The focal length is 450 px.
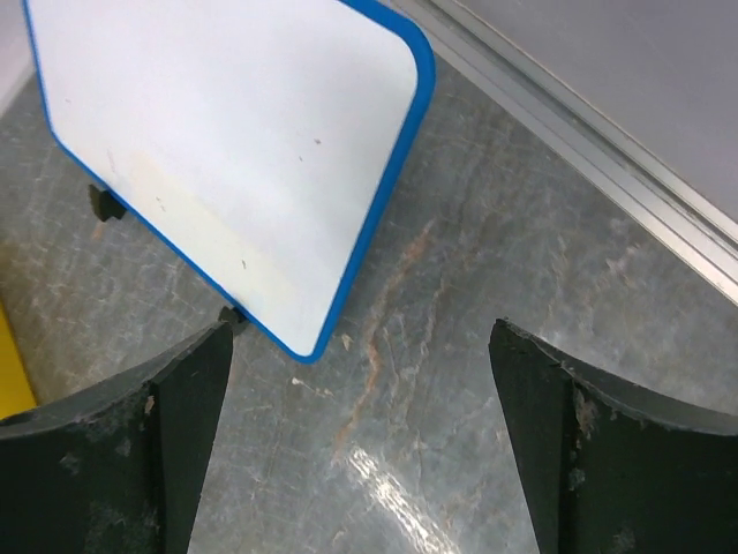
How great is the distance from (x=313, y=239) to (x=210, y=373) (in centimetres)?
12.2

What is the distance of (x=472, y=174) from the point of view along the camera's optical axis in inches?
11.72

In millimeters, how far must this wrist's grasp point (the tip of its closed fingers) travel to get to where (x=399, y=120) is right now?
86

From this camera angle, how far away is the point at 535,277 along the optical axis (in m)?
0.284

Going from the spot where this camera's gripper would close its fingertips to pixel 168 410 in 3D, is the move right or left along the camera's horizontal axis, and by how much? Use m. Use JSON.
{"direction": "left", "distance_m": 0.042}

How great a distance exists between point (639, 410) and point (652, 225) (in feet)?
0.766

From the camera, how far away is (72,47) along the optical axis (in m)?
0.294

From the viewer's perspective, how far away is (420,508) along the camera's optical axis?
294mm

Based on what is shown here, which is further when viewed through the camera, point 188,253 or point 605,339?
point 188,253

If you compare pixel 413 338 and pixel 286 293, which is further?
pixel 413 338

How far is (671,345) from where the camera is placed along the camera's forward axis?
0.261 meters

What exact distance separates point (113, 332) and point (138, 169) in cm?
14.3

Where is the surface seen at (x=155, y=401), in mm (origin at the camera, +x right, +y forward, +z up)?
(-44, 94, -26)

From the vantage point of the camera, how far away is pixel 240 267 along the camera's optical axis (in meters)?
0.289

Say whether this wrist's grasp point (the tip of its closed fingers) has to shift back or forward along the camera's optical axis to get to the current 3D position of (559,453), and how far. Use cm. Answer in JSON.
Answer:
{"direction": "back", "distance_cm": 5.2}

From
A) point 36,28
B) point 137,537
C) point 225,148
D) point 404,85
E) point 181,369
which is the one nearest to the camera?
point 137,537

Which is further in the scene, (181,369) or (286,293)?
(286,293)

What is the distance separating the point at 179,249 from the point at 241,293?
64 mm

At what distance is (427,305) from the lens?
0.301m

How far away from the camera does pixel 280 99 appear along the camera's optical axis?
0.689ft

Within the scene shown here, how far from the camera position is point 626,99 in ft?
0.900

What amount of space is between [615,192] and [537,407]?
0.216 metres

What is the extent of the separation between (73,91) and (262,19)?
0.672ft

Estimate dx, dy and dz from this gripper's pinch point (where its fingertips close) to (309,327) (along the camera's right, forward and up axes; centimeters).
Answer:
(-3.2, 12.3, -1.2)

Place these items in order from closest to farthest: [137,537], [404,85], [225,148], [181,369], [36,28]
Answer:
[137,537], [181,369], [404,85], [225,148], [36,28]

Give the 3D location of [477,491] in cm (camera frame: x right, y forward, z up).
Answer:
(7.1, 28.5, -13.6)

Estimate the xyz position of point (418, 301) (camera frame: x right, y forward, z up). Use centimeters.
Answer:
(3.4, 30.3, -1.6)
